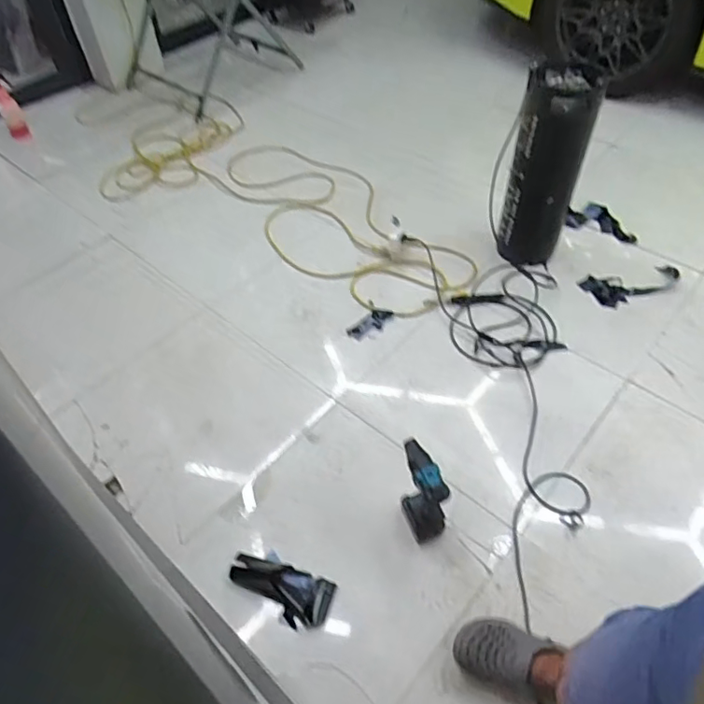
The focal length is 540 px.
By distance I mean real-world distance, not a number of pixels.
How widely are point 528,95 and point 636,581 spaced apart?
1.314m

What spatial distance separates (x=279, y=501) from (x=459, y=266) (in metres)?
1.071

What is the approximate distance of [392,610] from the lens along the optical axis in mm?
1248

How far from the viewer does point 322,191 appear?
8.285 feet

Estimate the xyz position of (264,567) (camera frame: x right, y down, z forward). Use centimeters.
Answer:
(-20.8, 51.3, 129.8)

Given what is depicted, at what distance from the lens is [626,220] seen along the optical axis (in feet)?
7.018

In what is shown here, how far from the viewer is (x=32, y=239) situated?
7.633ft

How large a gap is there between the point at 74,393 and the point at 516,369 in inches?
55.03

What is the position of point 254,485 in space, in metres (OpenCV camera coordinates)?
(-0.257, 0.353, 1.435)

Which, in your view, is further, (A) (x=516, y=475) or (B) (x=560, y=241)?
(B) (x=560, y=241)

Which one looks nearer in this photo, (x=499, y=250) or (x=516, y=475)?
(x=516, y=475)

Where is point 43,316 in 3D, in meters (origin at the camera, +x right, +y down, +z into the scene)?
(-1.149, -0.130, 2.030)

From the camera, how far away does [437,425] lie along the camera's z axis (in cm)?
161.9

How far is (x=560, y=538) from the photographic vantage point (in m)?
1.346

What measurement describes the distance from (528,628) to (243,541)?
687 millimetres

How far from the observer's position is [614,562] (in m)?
1.284

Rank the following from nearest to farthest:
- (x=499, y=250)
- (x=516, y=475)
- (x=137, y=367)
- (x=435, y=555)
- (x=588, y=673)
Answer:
(x=588, y=673) → (x=435, y=555) → (x=516, y=475) → (x=137, y=367) → (x=499, y=250)

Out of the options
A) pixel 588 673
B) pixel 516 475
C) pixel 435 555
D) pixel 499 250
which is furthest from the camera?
pixel 499 250

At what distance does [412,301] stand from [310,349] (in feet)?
1.292

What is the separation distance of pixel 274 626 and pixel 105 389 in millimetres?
922

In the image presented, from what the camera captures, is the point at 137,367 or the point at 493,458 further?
the point at 137,367

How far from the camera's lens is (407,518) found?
1.349 m

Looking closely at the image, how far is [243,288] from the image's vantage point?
199.5 cm
